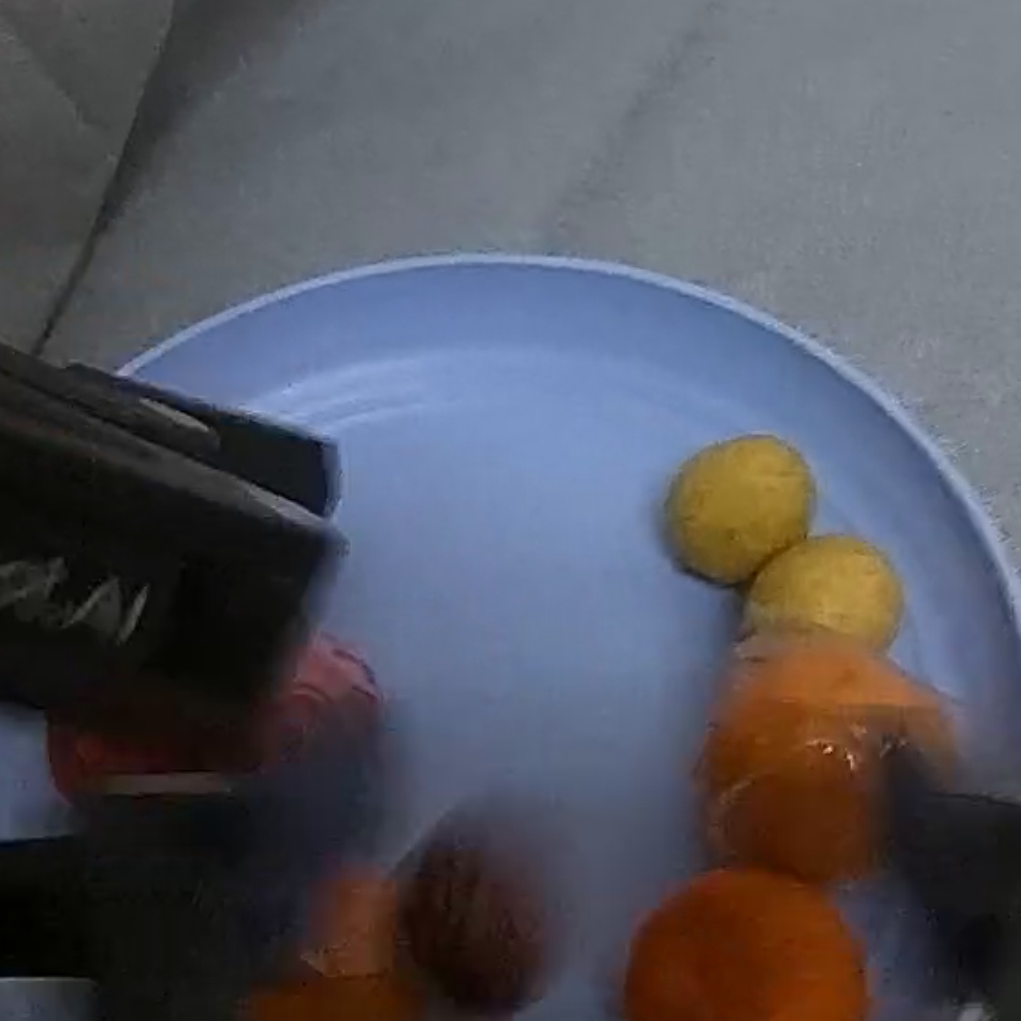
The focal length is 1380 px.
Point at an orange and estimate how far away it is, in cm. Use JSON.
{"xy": [746, 970], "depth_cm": 18.0}
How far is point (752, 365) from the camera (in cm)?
26.4
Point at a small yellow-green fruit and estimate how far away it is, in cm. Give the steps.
Location: (737, 506)
Opposite edges: (673, 552), (800, 459)
Apparent size = √((800 − 673)² + (552 − 459)²) = 157 px
Real size ≈ 2.8 cm
Distance = focal length × real size ÷ apparent size = 1380 × 2.8 ÷ 157 = 24.6 cm
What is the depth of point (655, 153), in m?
0.338
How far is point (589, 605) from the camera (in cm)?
24.8
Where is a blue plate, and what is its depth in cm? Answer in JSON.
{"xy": [503, 407], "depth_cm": 27.5}
